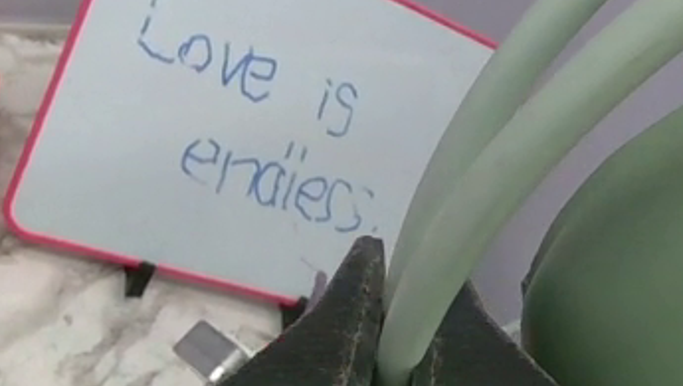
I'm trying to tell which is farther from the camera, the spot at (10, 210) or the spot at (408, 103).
the spot at (408, 103)
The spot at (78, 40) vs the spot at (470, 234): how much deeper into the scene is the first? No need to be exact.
around 60 cm
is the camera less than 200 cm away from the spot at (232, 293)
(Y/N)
Y
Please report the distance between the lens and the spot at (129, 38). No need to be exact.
around 70 cm
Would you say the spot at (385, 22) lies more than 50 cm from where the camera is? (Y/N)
Y
